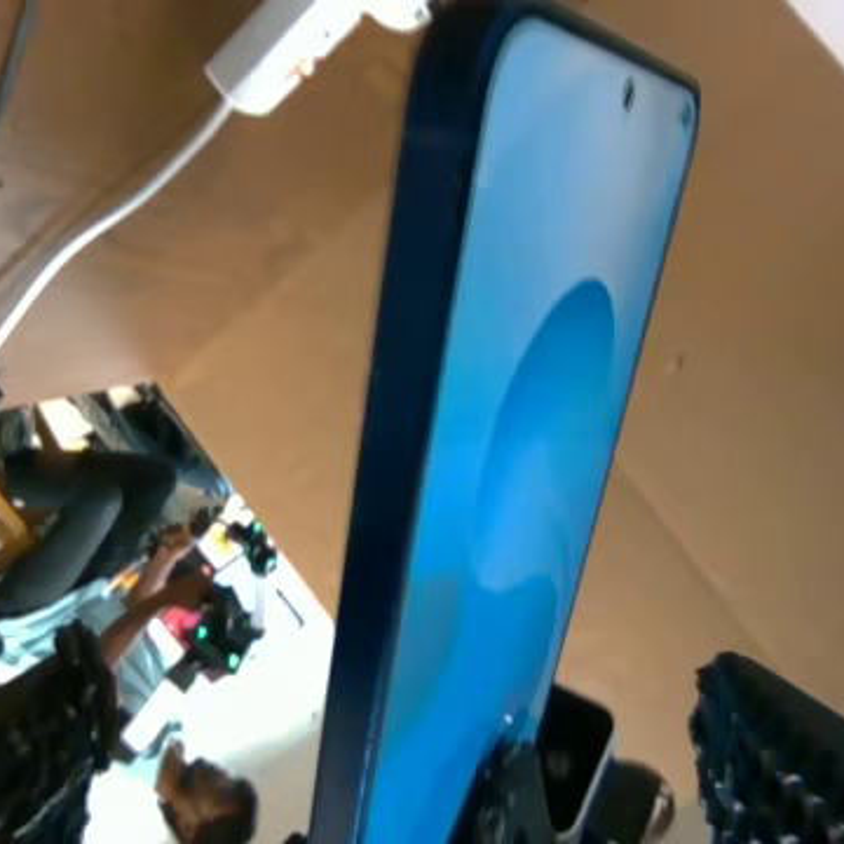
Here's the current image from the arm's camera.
The distance separating the phone at pixel (549, 137) from the fingertips is 6.7 cm.
